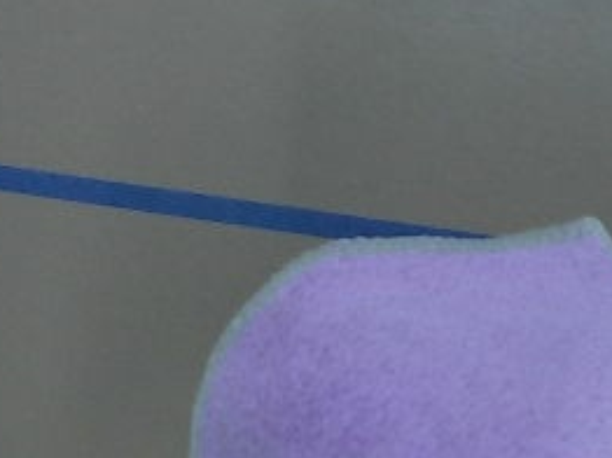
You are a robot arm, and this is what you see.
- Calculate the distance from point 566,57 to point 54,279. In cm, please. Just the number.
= 21.8
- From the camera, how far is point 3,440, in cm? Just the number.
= 43.1
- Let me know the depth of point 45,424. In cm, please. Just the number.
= 42.9
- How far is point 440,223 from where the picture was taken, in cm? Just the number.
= 41.5
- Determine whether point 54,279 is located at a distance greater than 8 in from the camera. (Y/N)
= Y
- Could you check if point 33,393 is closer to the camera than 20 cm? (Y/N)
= N
